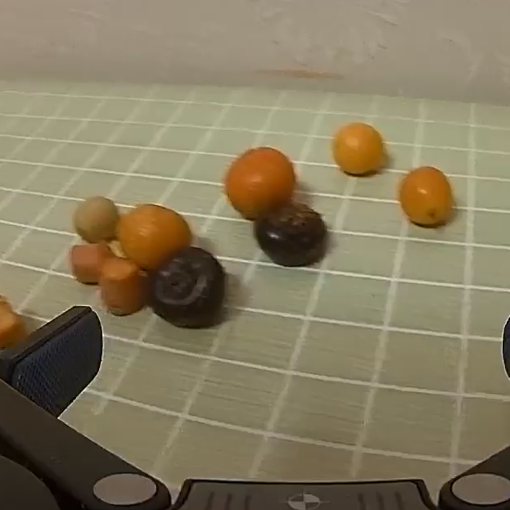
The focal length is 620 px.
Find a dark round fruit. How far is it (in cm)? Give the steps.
Pixel: (289, 234)
Edges: (263, 250), (324, 222)
Size in the image = sqrt((324 - 263)**2 + (250 - 222)**2) = 67 px
True size ~ 3.5 cm
Distance = focal length * true size / size in the image = 620 * 3.5 / 67 = 32.4 cm
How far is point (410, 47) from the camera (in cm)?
49.0
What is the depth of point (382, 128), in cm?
44.6
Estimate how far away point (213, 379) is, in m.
0.26
